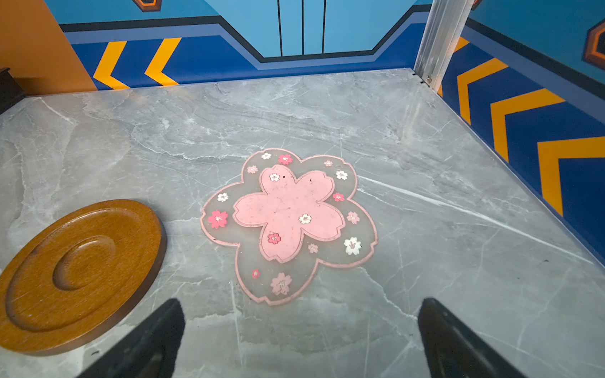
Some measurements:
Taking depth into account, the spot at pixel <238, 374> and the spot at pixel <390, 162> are 22.0 centimeters apart.
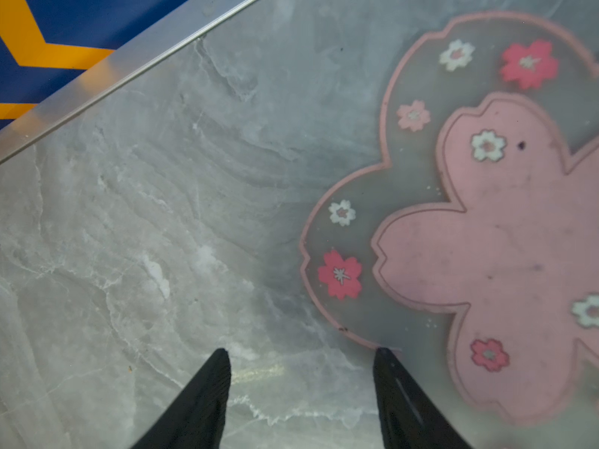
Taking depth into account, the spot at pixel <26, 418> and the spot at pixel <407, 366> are 23.4 centimeters apart.
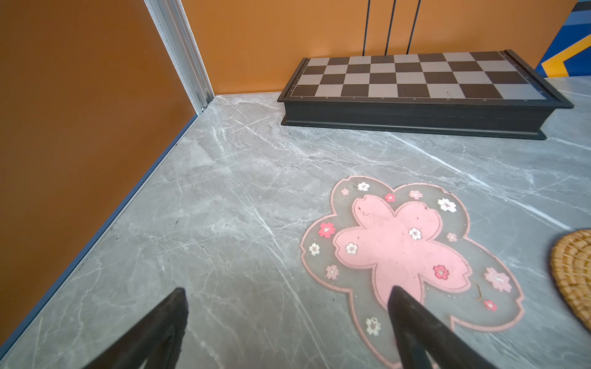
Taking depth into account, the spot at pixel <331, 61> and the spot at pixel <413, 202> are 28.0 centimeters apart.
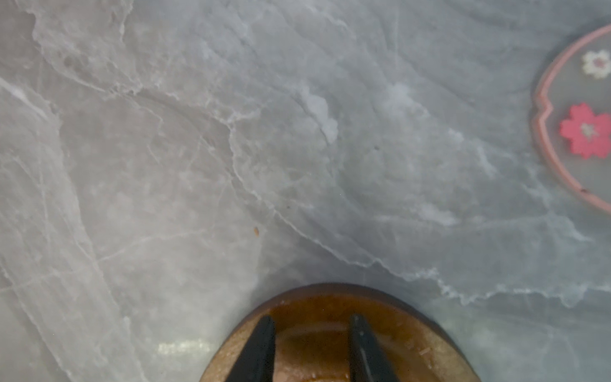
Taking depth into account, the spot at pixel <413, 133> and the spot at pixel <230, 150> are 7.4 centimeters apart.
